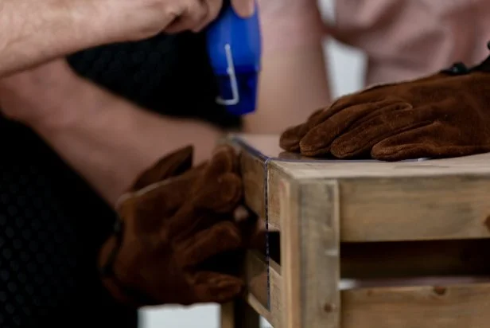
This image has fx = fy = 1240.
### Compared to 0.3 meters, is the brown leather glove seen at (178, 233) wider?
nope

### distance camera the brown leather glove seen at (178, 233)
The brown leather glove seen at (178, 233) sits about 1288 millimeters away.

